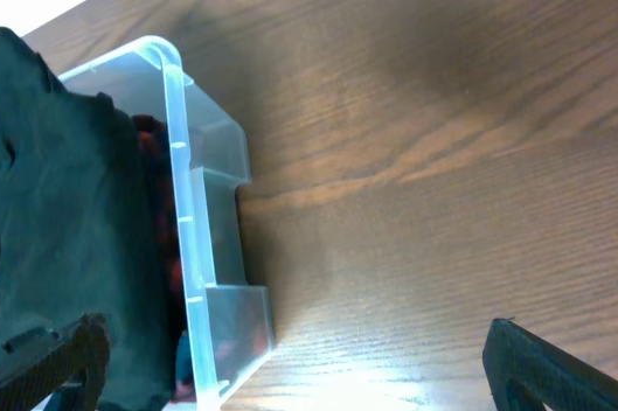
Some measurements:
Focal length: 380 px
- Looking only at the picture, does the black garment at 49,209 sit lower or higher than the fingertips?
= Higher.
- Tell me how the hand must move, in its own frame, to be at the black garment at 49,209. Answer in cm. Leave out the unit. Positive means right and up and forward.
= -15.7, -2.8, 14.3
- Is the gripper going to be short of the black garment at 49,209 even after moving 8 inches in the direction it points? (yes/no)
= No.
